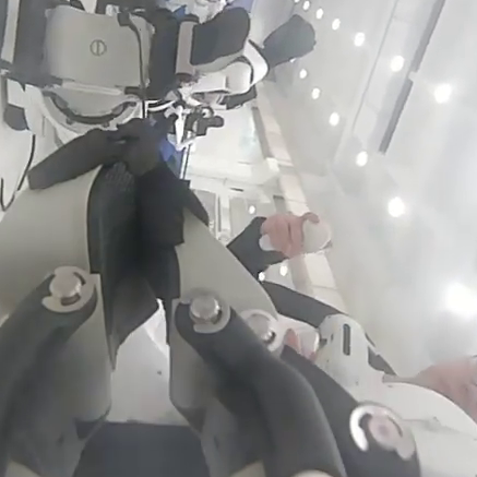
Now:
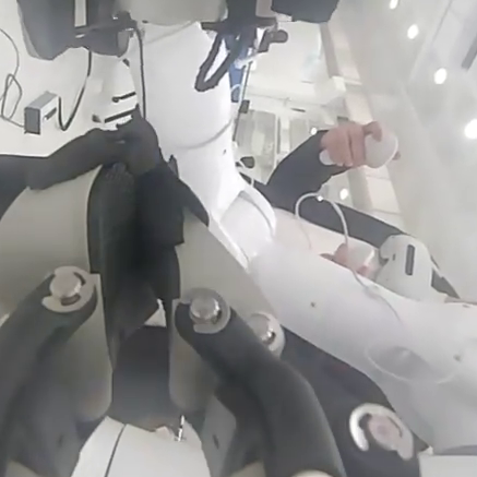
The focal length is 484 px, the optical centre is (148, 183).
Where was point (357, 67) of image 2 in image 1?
[288, 149]
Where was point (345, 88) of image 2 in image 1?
[278, 169]
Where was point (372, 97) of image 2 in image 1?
[303, 177]
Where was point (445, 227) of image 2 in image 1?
[380, 301]
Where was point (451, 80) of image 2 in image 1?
[371, 162]
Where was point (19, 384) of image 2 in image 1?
on the gripper
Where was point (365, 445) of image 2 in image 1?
on the gripper
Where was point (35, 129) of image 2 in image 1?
out of view
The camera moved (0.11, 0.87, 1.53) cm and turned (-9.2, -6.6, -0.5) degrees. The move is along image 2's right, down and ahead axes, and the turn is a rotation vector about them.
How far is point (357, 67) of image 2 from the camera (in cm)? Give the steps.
In image 1: (288, 149)
Lens distortion: small
Corrected for the turn = (288, 149) rotated by (9.2, 6.6, 0.5) degrees = (356, 68)
Shift in x = 356 − 357 = -1 px, too small to triangulate
Depth by eye ≈ 645.4 cm
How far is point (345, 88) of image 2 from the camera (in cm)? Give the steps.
In image 1: (278, 169)
Lens distortion: small
Corrected for the turn = (278, 169) rotated by (9.2, 6.6, 0.5) degrees = (344, 89)
Shift in x = 344 − 345 = -1 px, too small to triangulate
Depth by eye ≈ 618.8 cm
